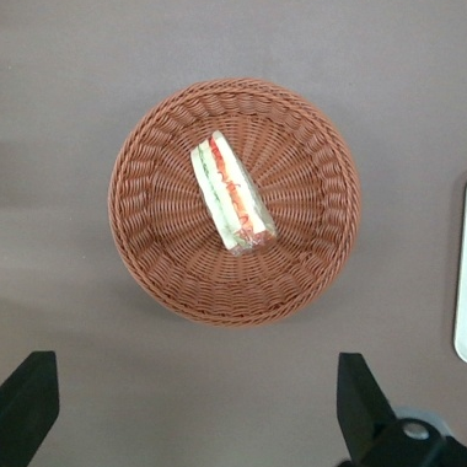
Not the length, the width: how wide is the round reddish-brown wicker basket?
Looks like 0.293 meters.
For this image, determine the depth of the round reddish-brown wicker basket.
About 0.601 meters from the camera.
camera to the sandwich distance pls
Around 0.509 meters.
